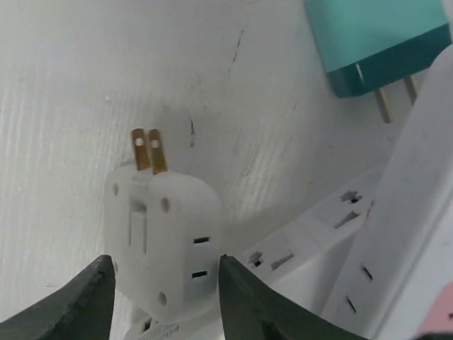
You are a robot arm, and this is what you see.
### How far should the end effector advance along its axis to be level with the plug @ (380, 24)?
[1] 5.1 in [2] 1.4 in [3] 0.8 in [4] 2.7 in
[4]

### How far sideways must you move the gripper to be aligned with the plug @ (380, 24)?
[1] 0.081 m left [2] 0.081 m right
[2]

